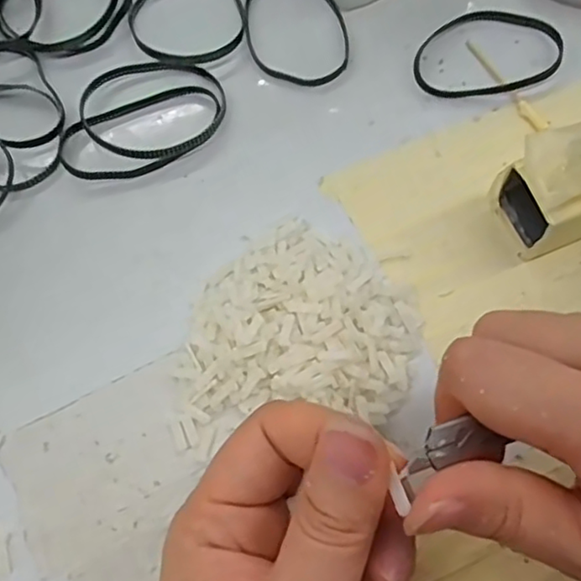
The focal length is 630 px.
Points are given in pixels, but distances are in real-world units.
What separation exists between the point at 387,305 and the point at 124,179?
127 millimetres

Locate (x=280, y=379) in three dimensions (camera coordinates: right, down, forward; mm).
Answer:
(-4, 33, 232)

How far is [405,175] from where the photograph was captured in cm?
27.6

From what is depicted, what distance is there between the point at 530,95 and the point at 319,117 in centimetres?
9.6

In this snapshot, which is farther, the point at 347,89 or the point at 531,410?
the point at 347,89

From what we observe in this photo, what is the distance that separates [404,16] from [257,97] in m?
0.087

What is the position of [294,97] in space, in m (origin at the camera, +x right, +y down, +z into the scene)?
(0.002, -0.089, 0.291)

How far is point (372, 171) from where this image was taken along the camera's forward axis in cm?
27.6

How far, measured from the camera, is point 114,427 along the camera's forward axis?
240mm

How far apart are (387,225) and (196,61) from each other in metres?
0.119

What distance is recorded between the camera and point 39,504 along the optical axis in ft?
0.758

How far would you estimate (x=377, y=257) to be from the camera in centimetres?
26.0

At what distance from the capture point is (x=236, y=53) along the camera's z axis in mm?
300

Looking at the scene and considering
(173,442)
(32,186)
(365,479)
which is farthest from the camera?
(32,186)

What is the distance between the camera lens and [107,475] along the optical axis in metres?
0.234

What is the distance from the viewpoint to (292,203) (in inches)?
10.66

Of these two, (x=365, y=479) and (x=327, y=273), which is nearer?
(x=365, y=479)

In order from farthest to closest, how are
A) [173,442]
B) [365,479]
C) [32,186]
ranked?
[32,186] → [173,442] → [365,479]

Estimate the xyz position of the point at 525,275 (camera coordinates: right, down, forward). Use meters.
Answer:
(0.095, -0.006, 0.255)

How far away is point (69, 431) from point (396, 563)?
0.136 meters

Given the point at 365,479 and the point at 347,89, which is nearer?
the point at 365,479

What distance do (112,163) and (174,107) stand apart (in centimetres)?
4.0

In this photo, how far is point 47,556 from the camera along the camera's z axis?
0.736 feet
